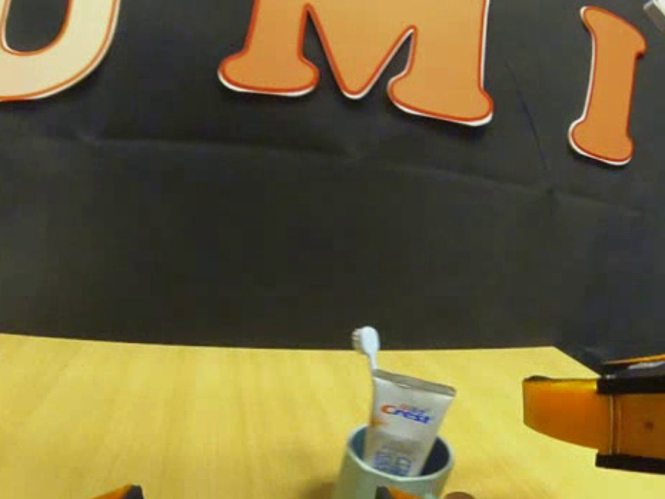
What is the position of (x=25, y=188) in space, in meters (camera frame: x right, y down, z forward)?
(-0.413, -0.108, 0.519)

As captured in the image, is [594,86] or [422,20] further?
[594,86]

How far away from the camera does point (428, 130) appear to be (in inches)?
24.07

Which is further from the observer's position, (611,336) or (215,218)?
(611,336)

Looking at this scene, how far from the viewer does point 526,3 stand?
57.3cm

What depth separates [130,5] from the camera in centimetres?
47.8

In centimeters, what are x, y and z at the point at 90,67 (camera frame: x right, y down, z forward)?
(-30.0, -28.0, 49.4)

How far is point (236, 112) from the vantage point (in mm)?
559

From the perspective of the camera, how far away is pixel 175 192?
0.58 m

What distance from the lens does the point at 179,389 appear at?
51.0 cm

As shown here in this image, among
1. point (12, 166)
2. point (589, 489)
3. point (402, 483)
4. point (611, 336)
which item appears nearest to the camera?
point (402, 483)

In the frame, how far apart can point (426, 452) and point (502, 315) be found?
53.0cm

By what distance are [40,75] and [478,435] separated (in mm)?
754

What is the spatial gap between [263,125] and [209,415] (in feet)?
1.35

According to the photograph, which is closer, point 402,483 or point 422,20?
point 402,483

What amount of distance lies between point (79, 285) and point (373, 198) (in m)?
0.44

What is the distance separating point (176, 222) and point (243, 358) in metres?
0.24

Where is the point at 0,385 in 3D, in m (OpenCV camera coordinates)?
(-0.406, 0.184, 0.432)

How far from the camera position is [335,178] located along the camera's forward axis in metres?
0.61

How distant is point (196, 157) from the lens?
0.57 m

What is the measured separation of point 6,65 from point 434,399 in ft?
2.19

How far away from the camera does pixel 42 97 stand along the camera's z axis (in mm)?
491

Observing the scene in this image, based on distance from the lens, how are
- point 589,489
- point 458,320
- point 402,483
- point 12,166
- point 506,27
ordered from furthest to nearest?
1. point 458,320
2. point 506,27
3. point 12,166
4. point 589,489
5. point 402,483
